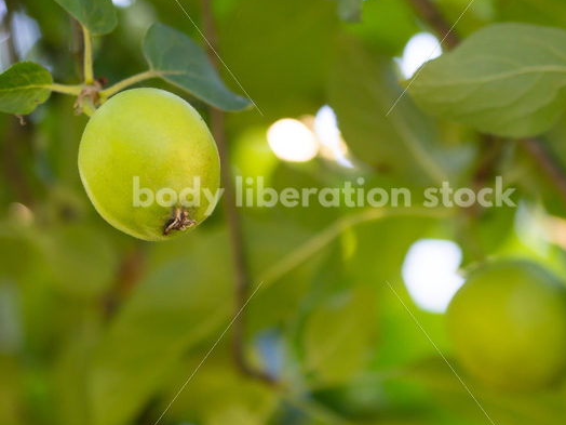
Teleop here, how wide is the unripe apple @ (149,163) so I can set the jaws? 0.044 m.
I'd like to know which is nearer the camera: the unripe apple @ (149,163) or the sunlit leaf @ (506,80). The unripe apple.
What is the depth value of the twig @ (228,176)? 0.534 m.
